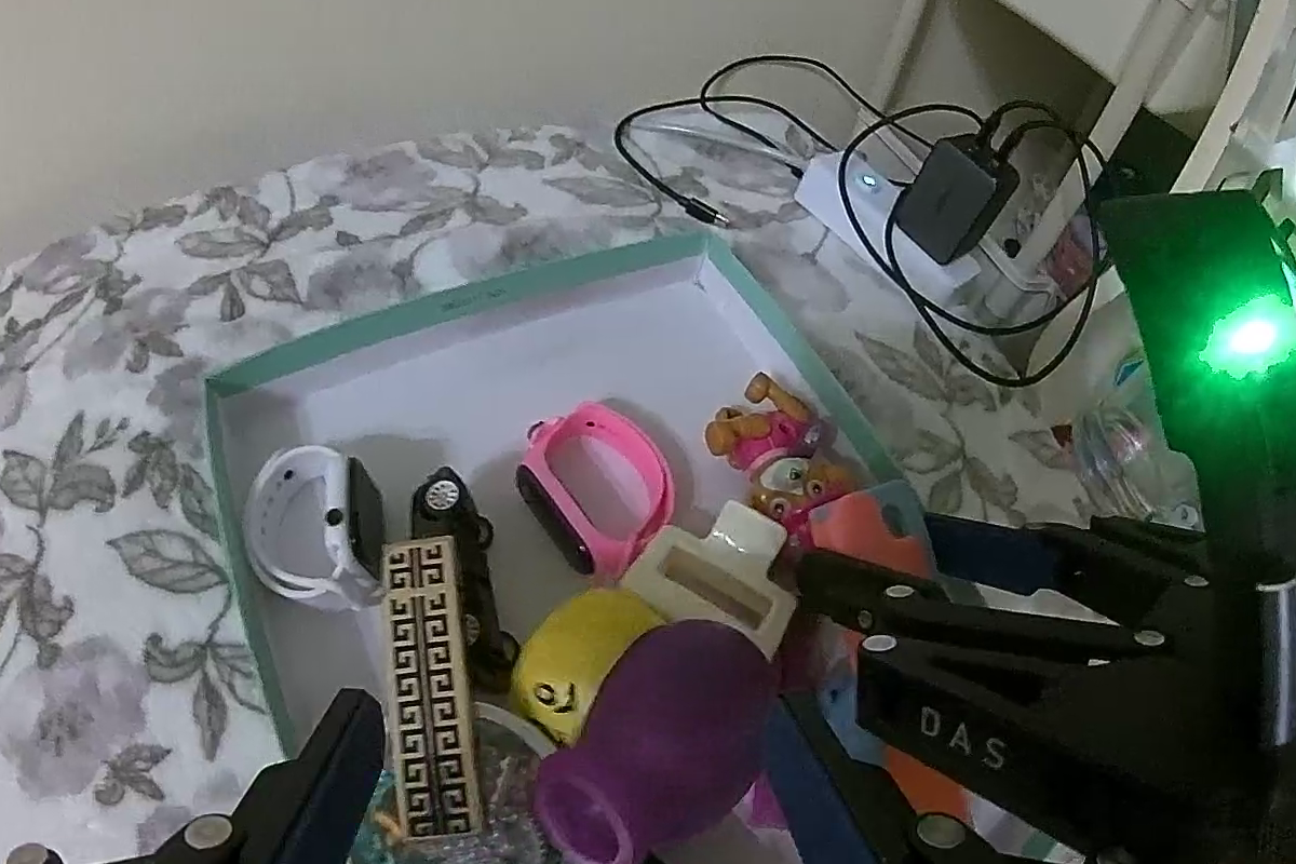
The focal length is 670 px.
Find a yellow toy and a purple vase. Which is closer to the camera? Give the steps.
Yellow toy: at (572, 651), depth ≈ 17.4 cm
Purple vase: at (659, 748), depth ≈ 13.4 cm
Comparison: 13.4 < 17.4
Answer: purple vase
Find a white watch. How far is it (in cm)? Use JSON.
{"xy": [302, 532], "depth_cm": 22.6}
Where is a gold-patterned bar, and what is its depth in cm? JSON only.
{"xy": [429, 684], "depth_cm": 15.9}
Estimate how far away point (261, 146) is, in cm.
33.8
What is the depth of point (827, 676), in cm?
18.8
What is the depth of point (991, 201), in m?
0.26
